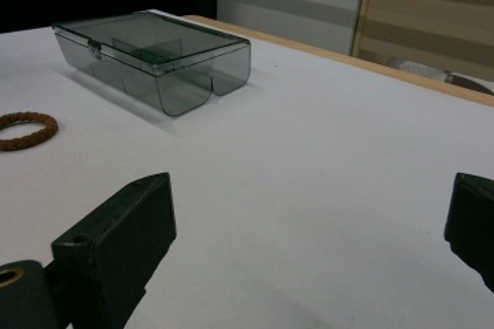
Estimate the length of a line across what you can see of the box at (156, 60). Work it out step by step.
Physical span ~ 21.7 cm
Edge pixels: (52, 27), (239, 87)
Span in pixels = sqrt((239 - 52)**2 + (87 - 27)**2) = 196 px
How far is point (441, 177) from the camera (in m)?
0.233
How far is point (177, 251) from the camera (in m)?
0.168
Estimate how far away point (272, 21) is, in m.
1.558
